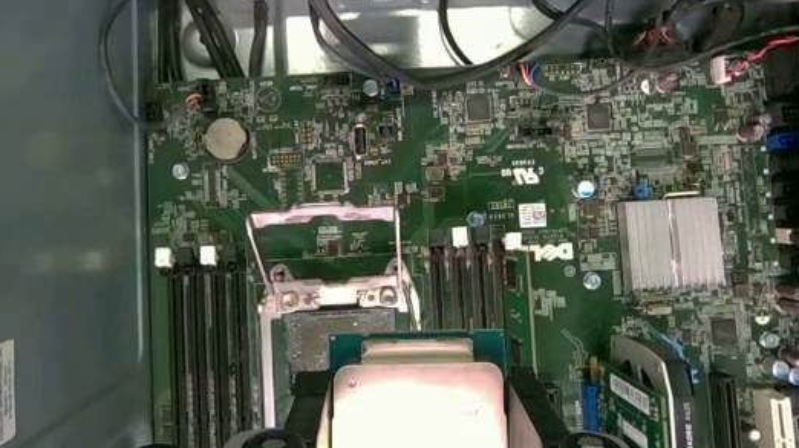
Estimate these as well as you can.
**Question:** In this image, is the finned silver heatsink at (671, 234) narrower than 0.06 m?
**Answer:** yes

